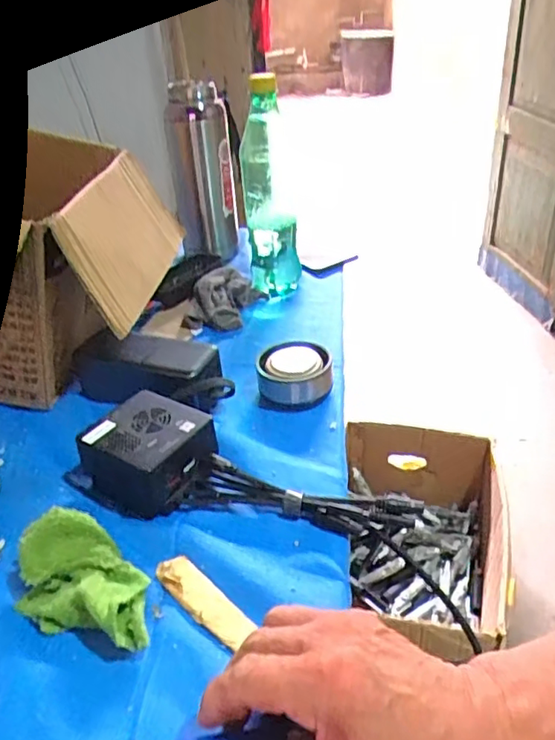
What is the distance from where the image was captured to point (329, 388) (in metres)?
0.52

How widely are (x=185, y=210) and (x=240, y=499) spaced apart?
19.09 inches

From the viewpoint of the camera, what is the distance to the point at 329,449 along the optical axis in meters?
0.47

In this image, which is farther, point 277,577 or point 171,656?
point 277,577

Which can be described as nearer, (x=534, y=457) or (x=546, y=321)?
(x=534, y=457)

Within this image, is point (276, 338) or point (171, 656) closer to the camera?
point (171, 656)

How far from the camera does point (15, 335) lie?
49.5 cm

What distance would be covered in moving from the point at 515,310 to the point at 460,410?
15.83 inches

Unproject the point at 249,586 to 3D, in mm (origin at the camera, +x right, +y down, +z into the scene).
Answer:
(-17, 135, 369)

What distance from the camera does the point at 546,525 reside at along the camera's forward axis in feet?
3.80

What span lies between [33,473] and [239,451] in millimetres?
166

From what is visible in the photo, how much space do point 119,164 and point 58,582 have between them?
0.40 meters

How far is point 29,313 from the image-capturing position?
485 mm

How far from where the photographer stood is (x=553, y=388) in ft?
4.89

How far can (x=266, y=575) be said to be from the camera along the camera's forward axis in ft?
1.23

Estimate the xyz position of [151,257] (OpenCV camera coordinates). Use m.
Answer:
(-0.124, -0.111, 0.583)

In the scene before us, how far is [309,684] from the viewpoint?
0.25 m

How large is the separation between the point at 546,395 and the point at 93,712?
139.1 cm

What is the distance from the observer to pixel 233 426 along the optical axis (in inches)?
19.82

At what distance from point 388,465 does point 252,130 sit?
30.03 inches

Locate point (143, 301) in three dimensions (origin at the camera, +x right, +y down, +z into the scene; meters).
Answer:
(-0.123, -0.063, 0.540)

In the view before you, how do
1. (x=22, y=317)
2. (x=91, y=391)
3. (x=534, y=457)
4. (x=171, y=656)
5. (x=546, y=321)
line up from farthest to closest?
1. (x=546, y=321)
2. (x=534, y=457)
3. (x=91, y=391)
4. (x=22, y=317)
5. (x=171, y=656)

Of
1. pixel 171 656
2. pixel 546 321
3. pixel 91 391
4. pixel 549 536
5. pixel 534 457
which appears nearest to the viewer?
pixel 171 656
